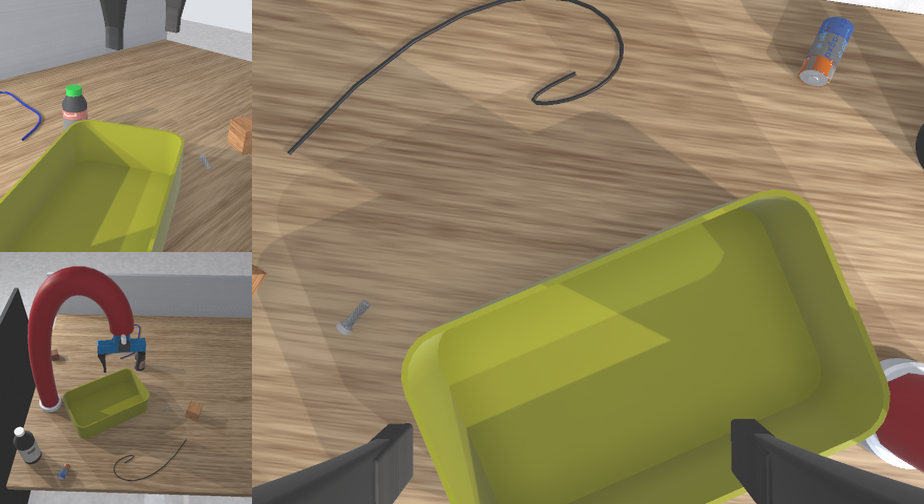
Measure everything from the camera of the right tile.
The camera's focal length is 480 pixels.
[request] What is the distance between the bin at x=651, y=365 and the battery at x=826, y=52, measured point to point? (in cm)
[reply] Close to 30.1 cm.
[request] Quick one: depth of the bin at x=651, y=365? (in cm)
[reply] 41.2 cm.
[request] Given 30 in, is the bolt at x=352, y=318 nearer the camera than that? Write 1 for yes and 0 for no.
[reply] 1
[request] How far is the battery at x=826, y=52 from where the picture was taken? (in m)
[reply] Around 0.402 m.
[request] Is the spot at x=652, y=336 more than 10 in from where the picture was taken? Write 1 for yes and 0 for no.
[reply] 1
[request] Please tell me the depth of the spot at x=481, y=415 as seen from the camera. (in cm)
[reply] Its depth is about 40.3 cm.
